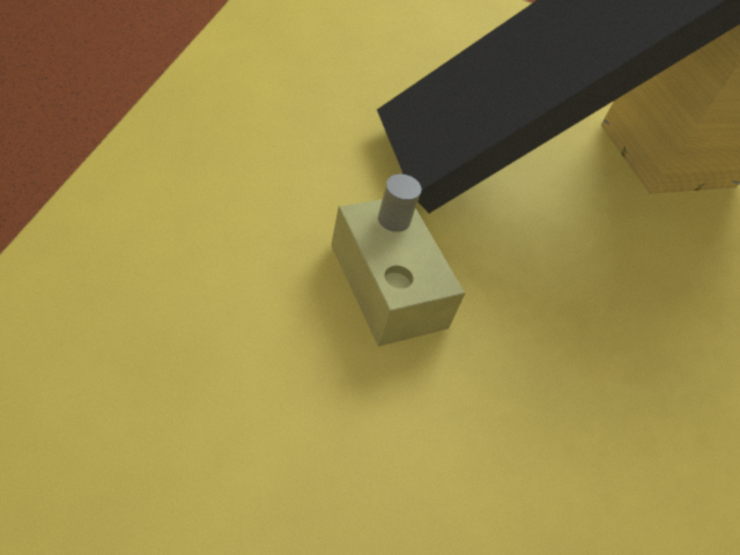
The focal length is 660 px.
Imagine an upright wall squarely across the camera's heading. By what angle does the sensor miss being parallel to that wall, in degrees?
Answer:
50 deg
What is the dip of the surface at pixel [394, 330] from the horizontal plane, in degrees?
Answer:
90 deg
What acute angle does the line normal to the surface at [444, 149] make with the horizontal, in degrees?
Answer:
48 deg
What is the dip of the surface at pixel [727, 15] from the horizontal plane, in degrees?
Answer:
90 deg
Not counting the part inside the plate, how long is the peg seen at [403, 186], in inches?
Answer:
1 inch
